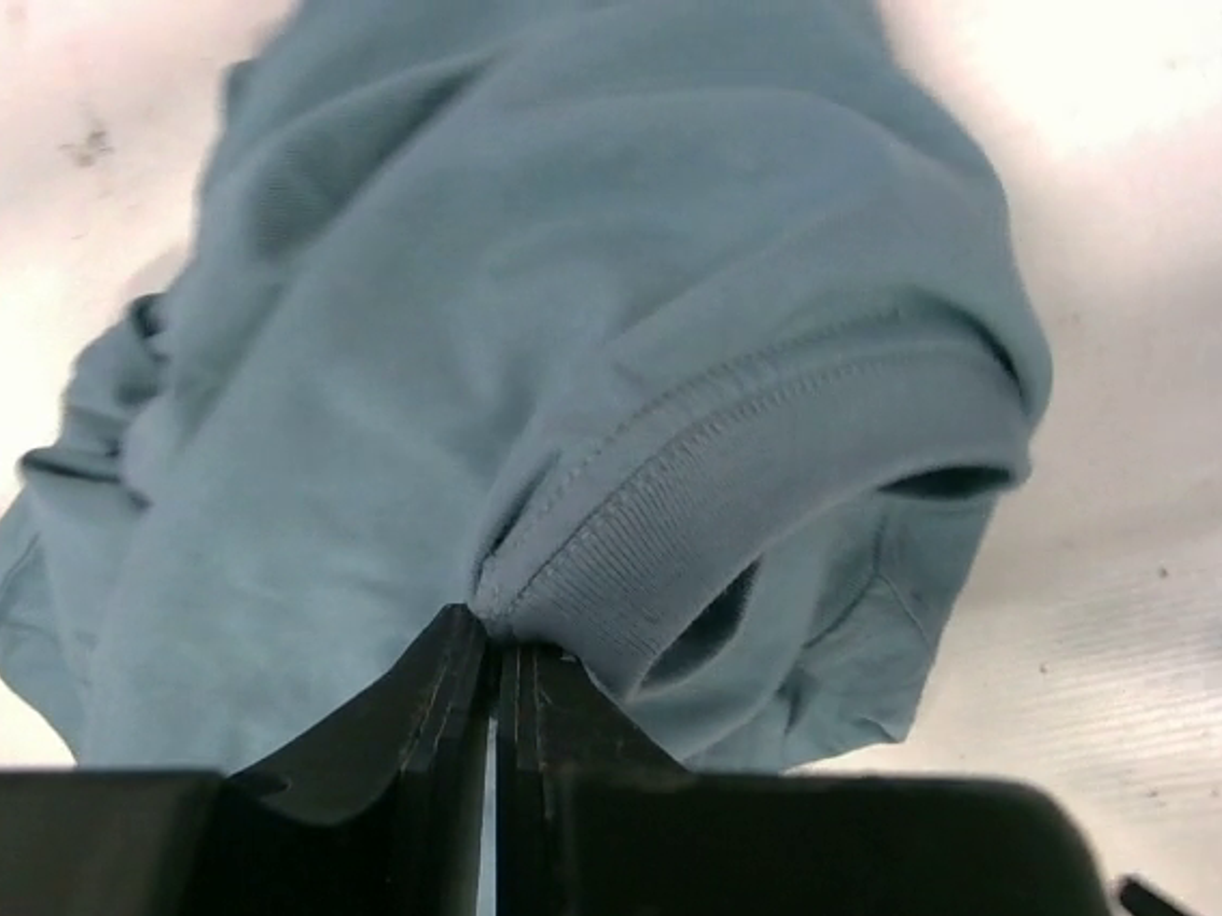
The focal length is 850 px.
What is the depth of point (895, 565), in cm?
21.2
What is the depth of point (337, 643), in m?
0.186
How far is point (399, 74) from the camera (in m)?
0.176
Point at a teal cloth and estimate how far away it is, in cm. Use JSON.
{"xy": [606, 324], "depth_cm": 15.1}
